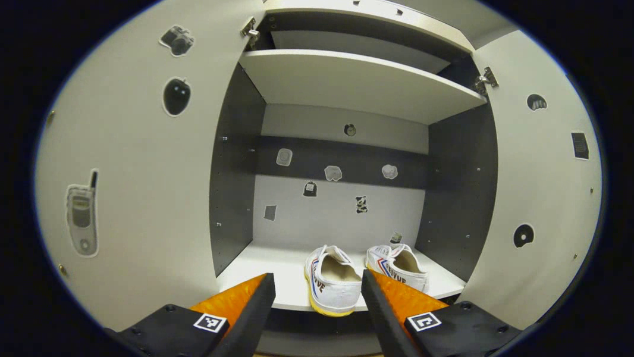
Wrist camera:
(1) Can you tell if the point at 311,292 is closer to the camera than the point at 412,208?
A. Yes
B. No
Solution: A.
(2) For this image, determine the depth of the point at 370,110.
A. 1.027 m
B. 0.484 m
Solution: B.
(3) How far back from the point at 400,320 is the point at 253,77 along the optical axis?
A. 1.318 m
B. 0.278 m
C. 0.605 m
Solution: B.
(4) How far is the point at 388,90 from where the picture was taken?
A. 0.186 m
B. 0.665 m
C. 0.352 m
D. 0.099 m
Solution: C.
(5) How far is the point at 388,90 from the point at 400,320?
A. 0.248 m
B. 0.082 m
C. 0.143 m
D. 0.430 m
Solution: D.
(6) Tell me the distance from the viewpoint to the point at 354,100.
A. 0.439 m
B. 0.810 m
C. 0.237 m
Solution: A.
(7) Distance of the point at 354,100 relative to the point at 370,110?
A. 0.143 m
B. 0.071 m
Solution: B.
